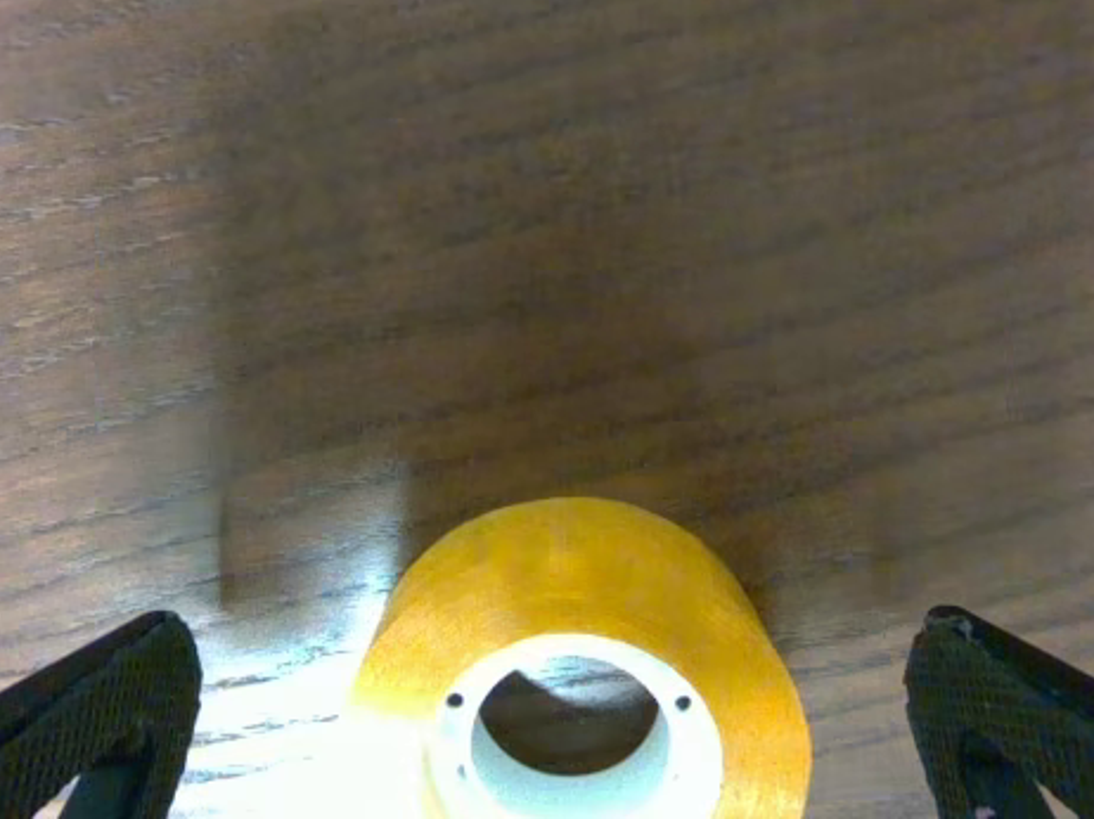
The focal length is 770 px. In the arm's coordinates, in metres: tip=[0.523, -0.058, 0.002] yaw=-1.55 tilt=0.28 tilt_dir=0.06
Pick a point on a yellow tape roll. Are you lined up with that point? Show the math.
Yellow tape roll: at (567, 578)
Where the gripper would land: (540, 671)
Gap right in the image ≈ 0.002 m
Gap up in the image ≈ 0.015 m
Image right, in the arm's axes = (cos(yaw), sin(yaw)) = (cos(-1.55), sin(-1.55)) = (0.021, -1.000)
Image up, in the arm's axes = (-sin(yaw), cos(yaw)) = (1.000, 0.021)
Move = gap right × image right + gap up × image up = 0.002 × (0.021, -1.000) + 0.015 × (1.000, 0.021) = (0.015, -0.002) m
New position = tip + move = (0.523, -0.058) + (0.015, -0.002) = (0.538, -0.060) m
Distance to move = √(0.015² + (-0.002)²) = 0.015 m
Lined up (within 0.02 m)? 0.015 < 0.02, so yes
